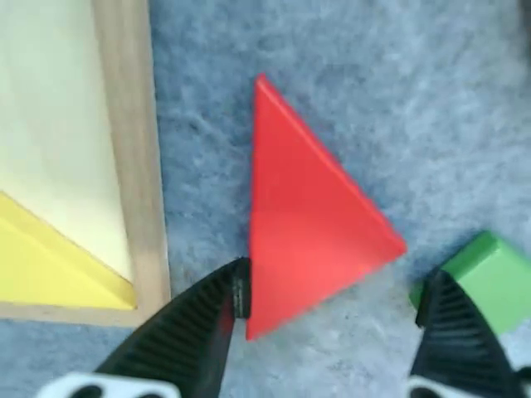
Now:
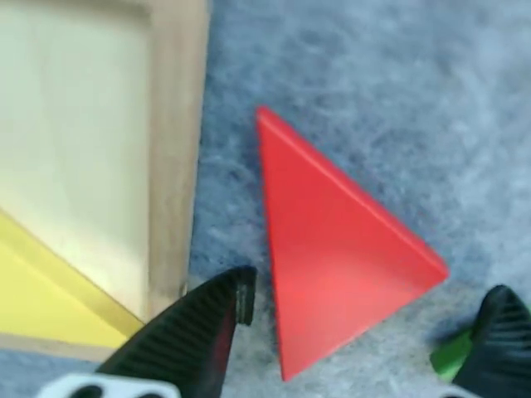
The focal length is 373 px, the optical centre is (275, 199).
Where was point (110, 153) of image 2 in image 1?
[76, 116]
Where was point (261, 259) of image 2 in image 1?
[233, 212]
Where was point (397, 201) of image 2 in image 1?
[352, 139]
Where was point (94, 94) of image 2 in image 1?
[53, 58]
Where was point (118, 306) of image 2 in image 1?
[106, 268]
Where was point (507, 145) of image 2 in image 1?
[447, 70]
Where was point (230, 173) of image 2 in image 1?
[189, 126]
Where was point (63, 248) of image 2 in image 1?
[48, 215]
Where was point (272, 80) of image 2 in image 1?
[213, 28]
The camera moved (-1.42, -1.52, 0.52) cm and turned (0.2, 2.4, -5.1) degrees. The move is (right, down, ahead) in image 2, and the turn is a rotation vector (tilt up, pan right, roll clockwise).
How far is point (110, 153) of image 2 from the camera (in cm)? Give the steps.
Match in image 1: (76, 116)
Lens distortion: small
Corrected for the turn = (76, 116) rotated by (-0.2, -2.4, 5.1) degrees = (64, 97)
Shift in y = 97 − 153 = -56 px
Pixels from centre = 97 − 199 = -102 px
Depth = (focal length × move down − pixels from centre × move ahead) / shift = (373 × (-1.52) − (-102) × 0.52) / (-56) = (-566.96 − (-53.04)) / (-56) = -513.92 / (-56) = 9.2 cm
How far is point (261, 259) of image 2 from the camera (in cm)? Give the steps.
Match in image 1: (233, 212)
Lens distortion: small
Corrected for the turn = (233, 212) rotated by (-0.2, -2.4, 5.1) degrees = (216, 209)
Shift in y = 209 − 259 = -50 px
Pixels from centre = 209 − 199 = 10 px
Depth = (focal length × move down − pixels from centre × move ahead) / shift = (373 × (-1.52) − 10 × 0.52) / (-50) = (-566.96 − 5.2) / (-50) = -572.16 / (-50) = 11.4 cm
